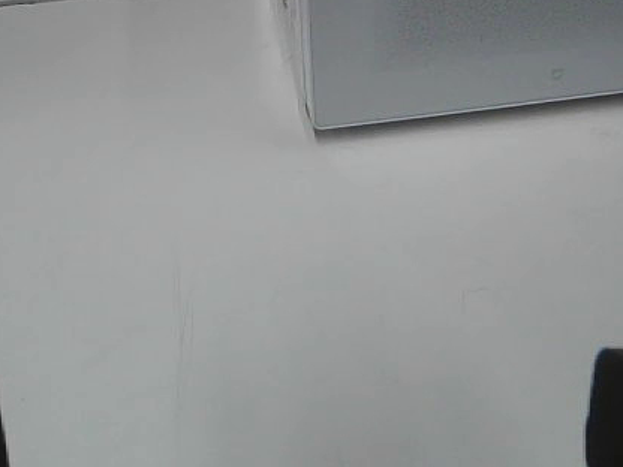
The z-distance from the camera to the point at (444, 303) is forty-three centimetres.
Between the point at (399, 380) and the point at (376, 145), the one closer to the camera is the point at (399, 380).
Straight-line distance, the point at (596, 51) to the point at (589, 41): one centimetre.
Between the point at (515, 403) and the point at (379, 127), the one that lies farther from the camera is the point at (379, 127).
